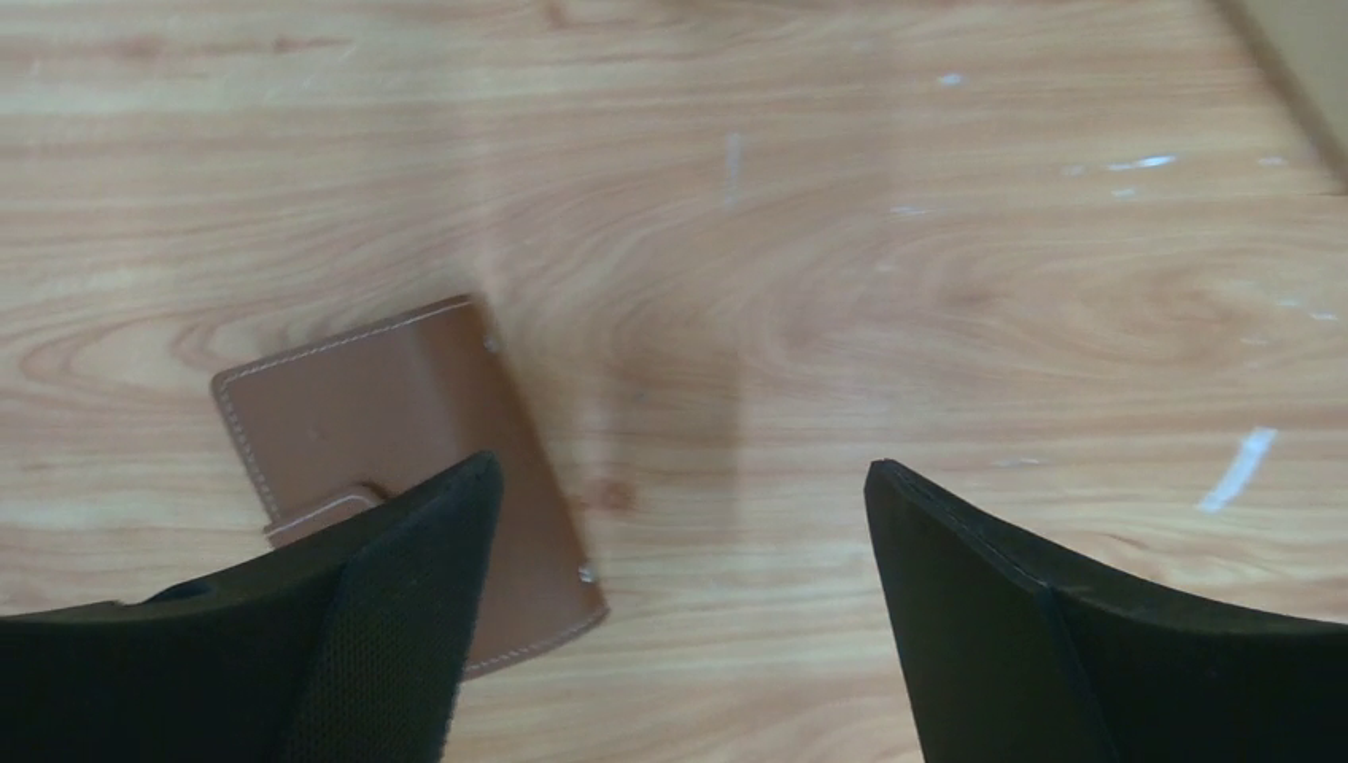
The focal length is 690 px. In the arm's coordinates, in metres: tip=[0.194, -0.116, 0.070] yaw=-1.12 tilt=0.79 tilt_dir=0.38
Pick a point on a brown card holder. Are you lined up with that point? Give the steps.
Brown card holder: at (358, 412)
Going straight down, the gripper lands at: (670, 429)
Gap right in the picture ≈ -0.086 m
Gap up in the picture ≈ 0.007 m
Picture right, in the arm's axes = (cos(yaw), sin(yaw)) = (cos(-1.12), sin(-1.12)) = (0.436, -0.900)
Picture up, in the arm's axes = (-sin(yaw), cos(yaw)) = (0.900, 0.436)
Move = gap right · picture right + gap up · picture up = -0.086 · (0.436, -0.900) + 0.007 · (0.900, 0.436) = (-0.031, 0.080) m
Goal = tip + move = (0.194, -0.116) + (-0.031, 0.080) = (0.163, -0.036) m
Length of the move = √((-0.031)² + 0.080²) = 0.086 m
Lined up (within 0.02 m)? 0.086 ≥ 0.02, so no
